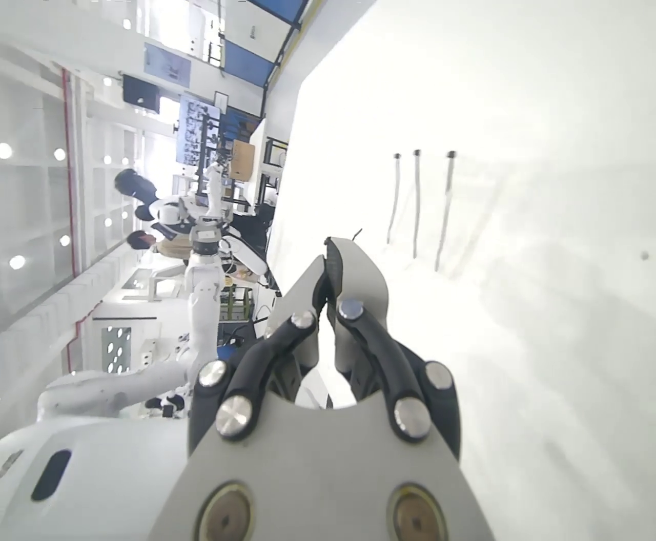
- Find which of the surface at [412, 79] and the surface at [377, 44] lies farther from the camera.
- That would be the surface at [377, 44].
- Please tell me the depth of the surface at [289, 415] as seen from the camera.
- Looks like 61 mm.
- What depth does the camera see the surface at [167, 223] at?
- Depth: 1633 mm.
